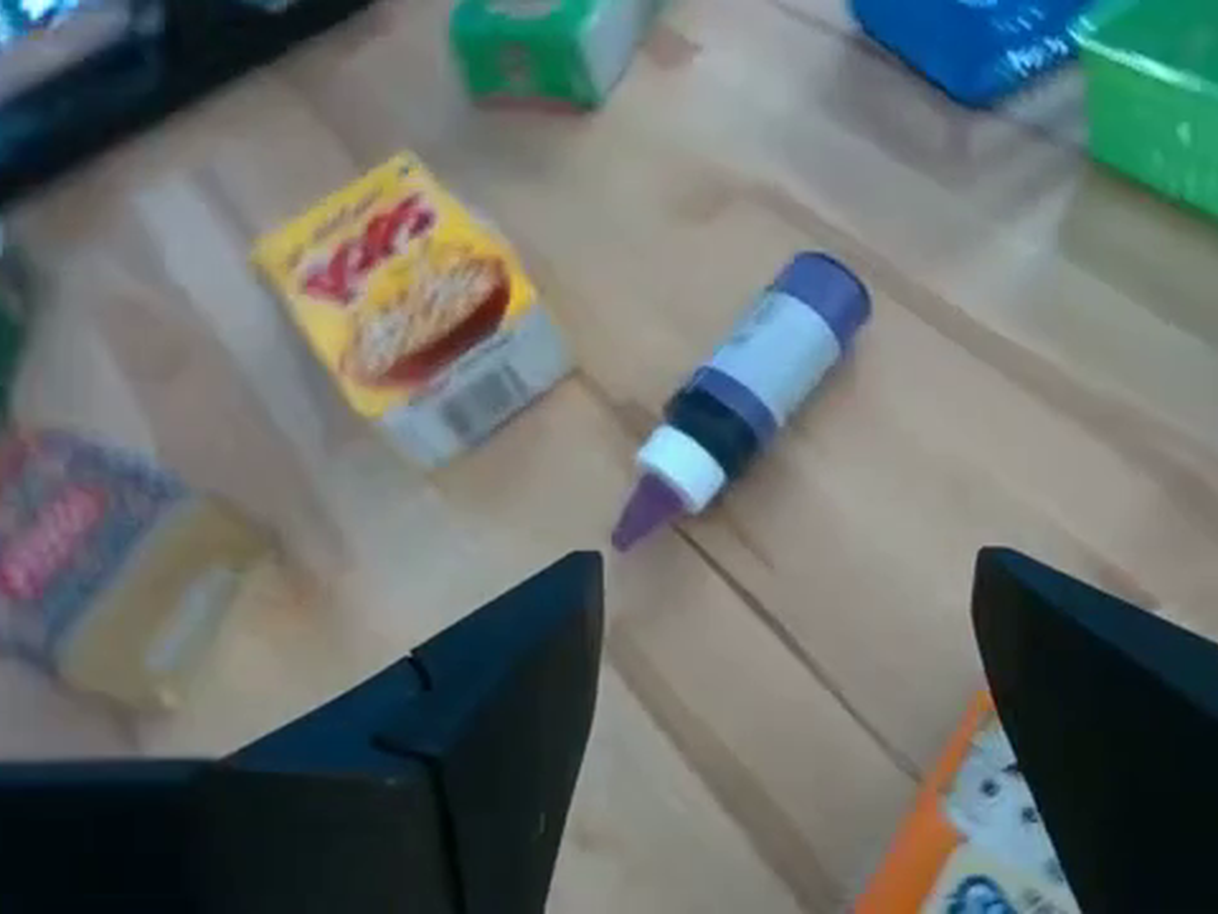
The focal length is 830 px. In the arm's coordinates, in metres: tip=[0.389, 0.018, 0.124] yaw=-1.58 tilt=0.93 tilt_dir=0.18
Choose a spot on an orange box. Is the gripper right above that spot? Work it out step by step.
Orange box: at (968, 834)
Spot straight below the gripper: (887, 781)
Gap right in the picture ≈ 0.018 m
Gap up in the picture ≈ -0.018 m
Picture right, in the arm's axes = (cos(yaw), sin(yaw)) = (cos(-1.58), sin(-1.58)) = (-0.009, -1.000)
Picture up, in the arm's axes = (-sin(yaw), cos(yaw)) = (1.000, -0.009)
Move = gap right × picture right + gap up × picture up = 0.018 × (-0.009, -1.000) + (-0.018) × (1.000, -0.009) = (-0.018, -0.018) m
New position = tip + move = (0.389, 0.018) + (-0.018, -0.018) = (0.371, 0.000) m
Distance to move = √((-0.018)² + (-0.018)²) = 0.025 m
Lined up (within 0.02 m)? 0.025 ≥ 0.02, so no
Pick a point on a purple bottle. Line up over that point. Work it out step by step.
Purple bottle: at (752, 402)
Spot straight below the gripper: (887, 781)
Gap right in the picture ≈ -0.030 m
Gap up in the picture ≈ 0.108 m
Picture right, in the arm's axes = (cos(yaw), sin(yaw)) = (cos(-1.58), sin(-1.58)) = (-0.009, -1.000)
Picture up, in the arm's axes = (-sin(yaw), cos(yaw)) = (1.000, -0.009)
Move = gap right × picture right + gap up × picture up = -0.030 × (-0.009, -1.000) + 0.108 × (1.000, -0.009) = (0.108, 0.029) m
New position = tip + move = (0.389, 0.018) + (0.108, 0.029) = (0.497, 0.047) m
Distance to move = √(0.108² + 0.029²) = 0.112 m
Lined up before the move (within 0.02 m)? 0.112 ≥ 0.02, so no
